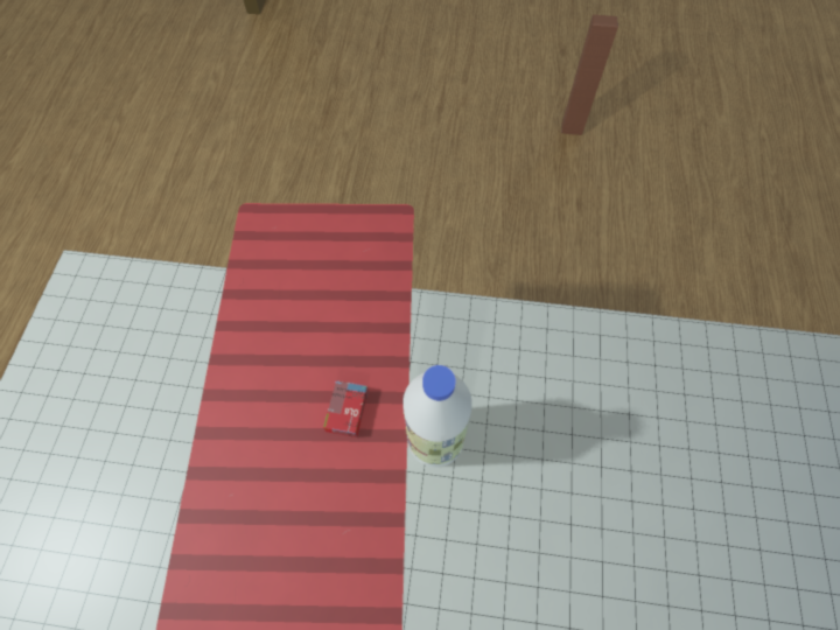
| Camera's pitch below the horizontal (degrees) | 63 |
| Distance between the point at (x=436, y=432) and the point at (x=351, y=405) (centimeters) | 17.7 |
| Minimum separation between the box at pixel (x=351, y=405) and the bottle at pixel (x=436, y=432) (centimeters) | 6.1 |
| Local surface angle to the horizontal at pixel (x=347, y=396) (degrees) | 0 |
